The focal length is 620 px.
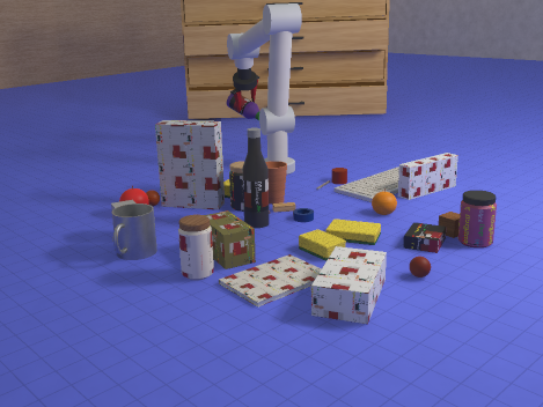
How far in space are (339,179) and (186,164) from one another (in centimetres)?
45.5

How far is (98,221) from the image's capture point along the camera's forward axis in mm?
1530

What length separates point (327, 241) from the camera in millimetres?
1296

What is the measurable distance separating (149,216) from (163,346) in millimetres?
381

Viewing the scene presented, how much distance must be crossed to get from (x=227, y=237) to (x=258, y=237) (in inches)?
7.38

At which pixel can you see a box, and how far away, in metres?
(232, 239), 1.236 metres

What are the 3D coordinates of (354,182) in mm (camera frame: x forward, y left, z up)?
(1735, -230, 60)

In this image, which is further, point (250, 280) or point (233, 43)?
point (233, 43)

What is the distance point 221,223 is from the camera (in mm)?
1283

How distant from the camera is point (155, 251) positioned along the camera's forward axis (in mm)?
1334

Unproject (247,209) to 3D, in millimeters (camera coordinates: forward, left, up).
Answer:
(1456, 58, -15)

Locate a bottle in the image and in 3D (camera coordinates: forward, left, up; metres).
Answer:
(255, 183), at (1.426, 0.038, 0.047)

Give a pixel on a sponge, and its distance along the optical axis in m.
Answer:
(356, 231), 1.359 m

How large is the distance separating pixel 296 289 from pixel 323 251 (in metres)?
0.150

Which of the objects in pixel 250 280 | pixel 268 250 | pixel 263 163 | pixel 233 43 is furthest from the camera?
pixel 233 43

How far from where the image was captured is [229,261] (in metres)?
1.248

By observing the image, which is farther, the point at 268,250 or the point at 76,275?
the point at 268,250

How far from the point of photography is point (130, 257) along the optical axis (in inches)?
51.17

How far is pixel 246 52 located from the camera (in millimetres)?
1955

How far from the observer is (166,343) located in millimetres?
989
